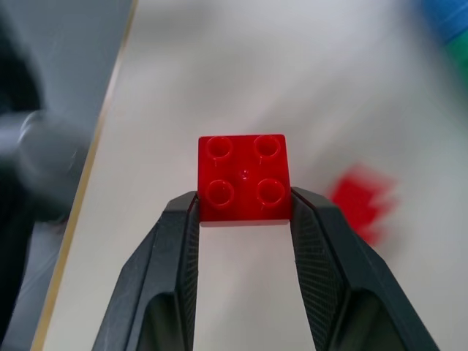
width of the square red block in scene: 0.030m
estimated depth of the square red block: 0.095m
